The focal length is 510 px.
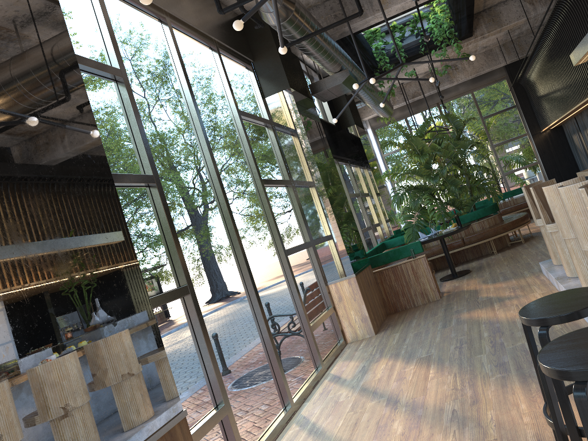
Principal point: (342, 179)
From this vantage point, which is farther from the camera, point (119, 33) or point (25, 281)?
point (119, 33)

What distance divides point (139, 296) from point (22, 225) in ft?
2.20

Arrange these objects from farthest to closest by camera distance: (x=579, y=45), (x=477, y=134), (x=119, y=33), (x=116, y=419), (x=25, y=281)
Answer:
(x=477, y=134), (x=579, y=45), (x=119, y=33), (x=116, y=419), (x=25, y=281)

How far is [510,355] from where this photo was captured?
395 centimetres

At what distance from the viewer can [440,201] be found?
10579 mm

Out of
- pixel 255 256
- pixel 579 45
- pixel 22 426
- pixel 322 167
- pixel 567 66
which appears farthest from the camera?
pixel 567 66

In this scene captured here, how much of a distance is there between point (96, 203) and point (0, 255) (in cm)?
59

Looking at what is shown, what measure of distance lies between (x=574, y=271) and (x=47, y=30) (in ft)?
15.8

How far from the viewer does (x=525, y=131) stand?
1367 centimetres

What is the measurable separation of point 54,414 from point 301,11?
14.4 feet

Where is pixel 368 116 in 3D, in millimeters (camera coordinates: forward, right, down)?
(13784, 708, -1700)

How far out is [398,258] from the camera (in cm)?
720

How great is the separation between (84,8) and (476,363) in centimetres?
397

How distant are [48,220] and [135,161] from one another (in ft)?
5.02

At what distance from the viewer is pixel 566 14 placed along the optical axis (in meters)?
7.87

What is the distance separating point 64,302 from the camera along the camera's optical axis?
79.7 inches

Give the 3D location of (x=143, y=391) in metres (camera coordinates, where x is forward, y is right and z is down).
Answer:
(2.26, -0.88, 0.94)

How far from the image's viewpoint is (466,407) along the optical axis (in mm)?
3294

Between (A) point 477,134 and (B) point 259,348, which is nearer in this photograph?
(B) point 259,348

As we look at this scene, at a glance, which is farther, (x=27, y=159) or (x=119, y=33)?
(x=119, y=33)

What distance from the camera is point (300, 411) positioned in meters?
4.37

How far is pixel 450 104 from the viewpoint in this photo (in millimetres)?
14139

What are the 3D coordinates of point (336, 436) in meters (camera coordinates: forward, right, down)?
(3.57, -0.04, 1.80)
